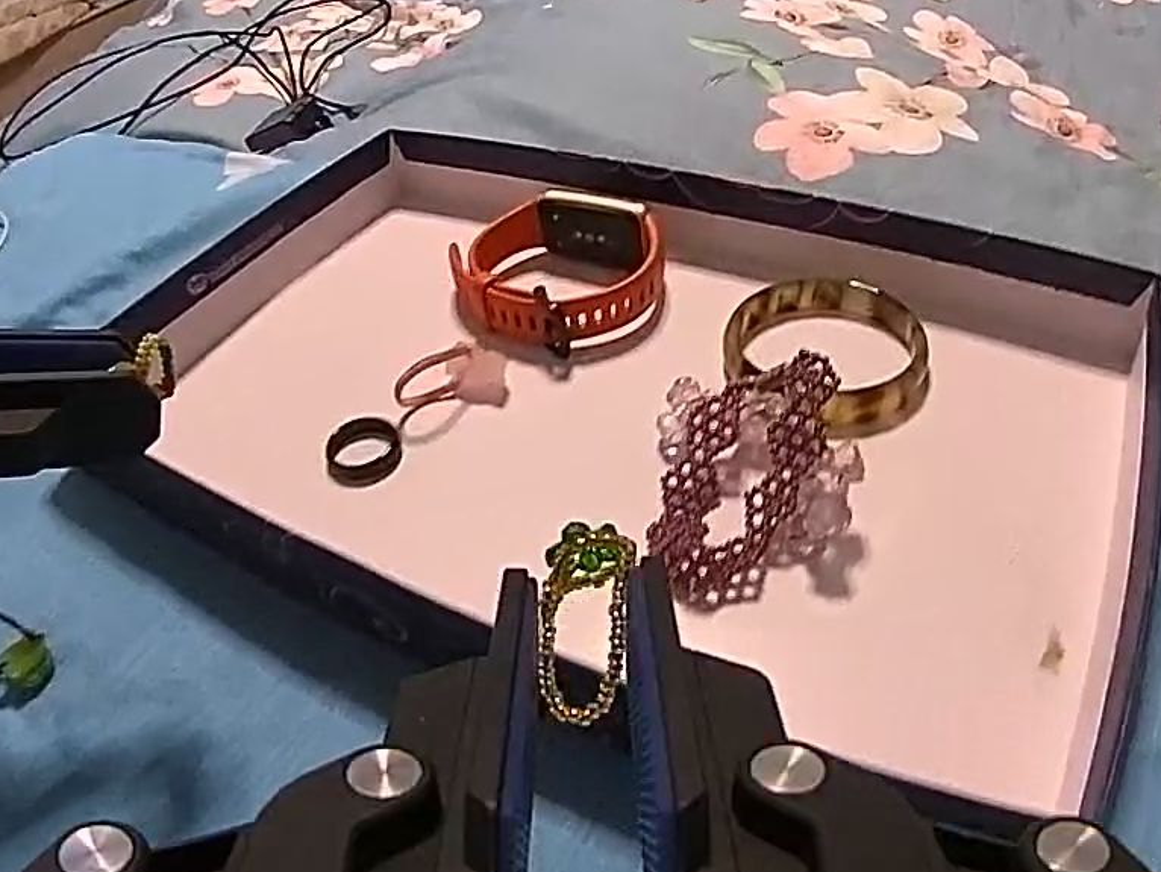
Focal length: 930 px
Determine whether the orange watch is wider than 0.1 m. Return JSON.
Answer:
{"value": false}
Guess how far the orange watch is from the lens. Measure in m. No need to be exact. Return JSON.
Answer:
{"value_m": 0.32}
